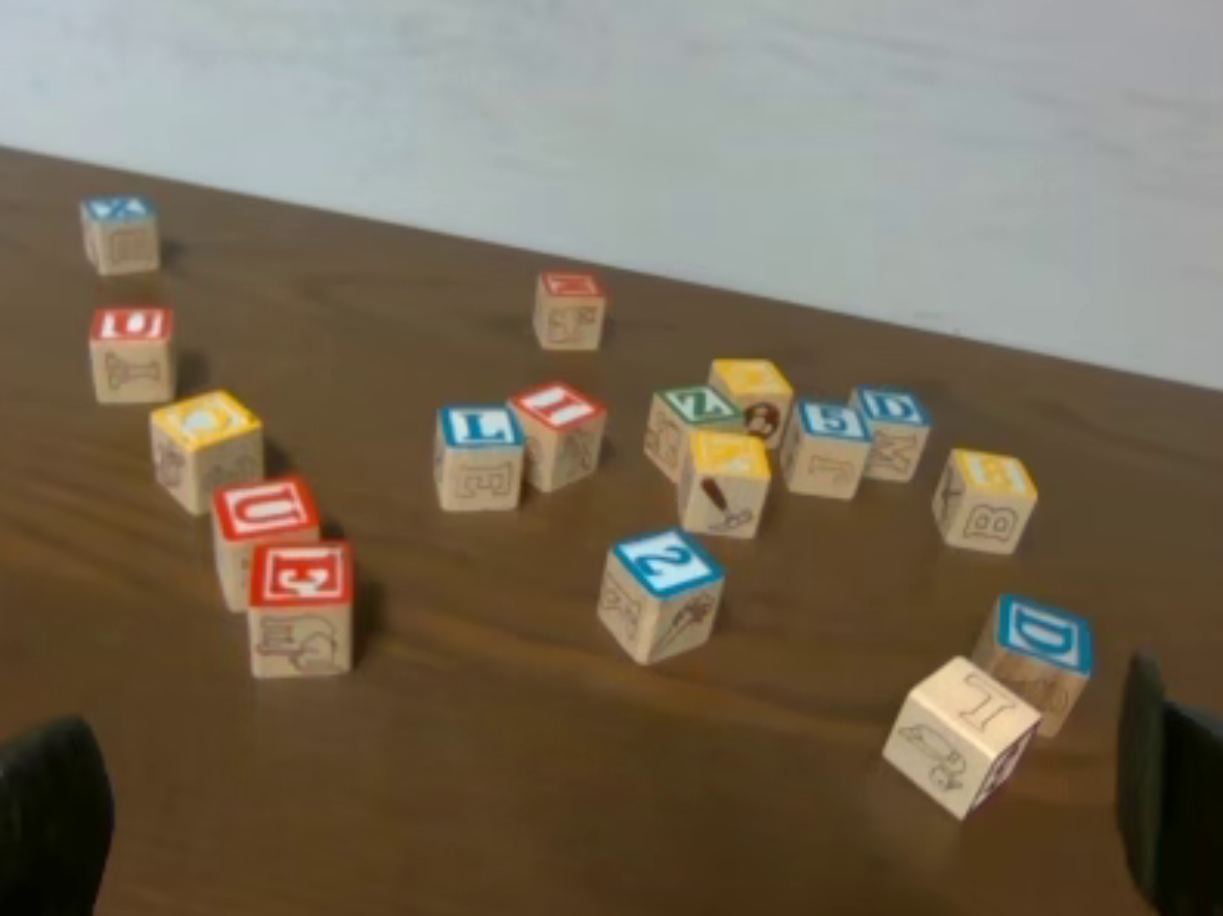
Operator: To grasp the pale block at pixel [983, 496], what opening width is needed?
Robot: 3.8 cm
